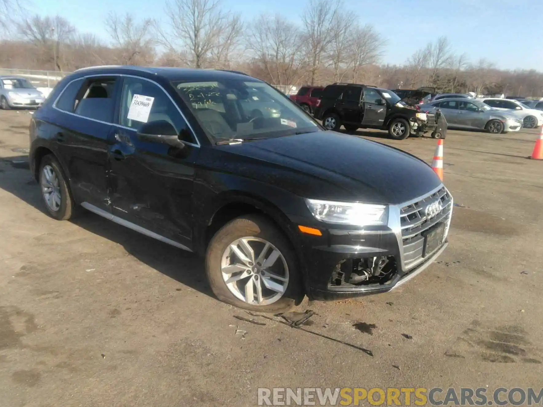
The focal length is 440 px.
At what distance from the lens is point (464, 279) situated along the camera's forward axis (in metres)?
4.19

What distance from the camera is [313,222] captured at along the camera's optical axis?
297 centimetres

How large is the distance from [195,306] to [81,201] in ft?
7.08

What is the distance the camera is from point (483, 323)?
344 cm

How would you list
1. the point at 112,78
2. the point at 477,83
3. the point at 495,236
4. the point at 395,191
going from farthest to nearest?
the point at 477,83
the point at 495,236
the point at 112,78
the point at 395,191

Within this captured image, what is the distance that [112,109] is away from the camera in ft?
14.3

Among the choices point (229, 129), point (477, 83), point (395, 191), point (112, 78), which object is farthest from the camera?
point (477, 83)

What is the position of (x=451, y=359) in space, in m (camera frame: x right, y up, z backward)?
(1.20, -1.04, -2.98)

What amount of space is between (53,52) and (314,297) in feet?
208

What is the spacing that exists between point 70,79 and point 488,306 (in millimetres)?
4975

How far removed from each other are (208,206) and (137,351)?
1.17 meters

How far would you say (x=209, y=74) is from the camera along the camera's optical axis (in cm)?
445

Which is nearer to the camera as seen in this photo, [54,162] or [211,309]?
[211,309]

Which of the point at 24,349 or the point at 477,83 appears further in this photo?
the point at 477,83

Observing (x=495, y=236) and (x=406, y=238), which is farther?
(x=495, y=236)

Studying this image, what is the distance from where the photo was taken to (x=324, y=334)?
320 centimetres

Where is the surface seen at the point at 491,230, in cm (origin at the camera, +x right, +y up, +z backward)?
(280, -34, -570)

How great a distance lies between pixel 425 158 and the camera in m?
11.4

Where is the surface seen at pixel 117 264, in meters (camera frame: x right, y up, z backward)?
(-1.49, -0.58, -4.27)

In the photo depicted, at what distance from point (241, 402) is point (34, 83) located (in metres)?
33.1

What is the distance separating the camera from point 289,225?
3.04m

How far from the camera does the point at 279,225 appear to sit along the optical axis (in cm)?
314

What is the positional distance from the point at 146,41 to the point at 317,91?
86.1 ft
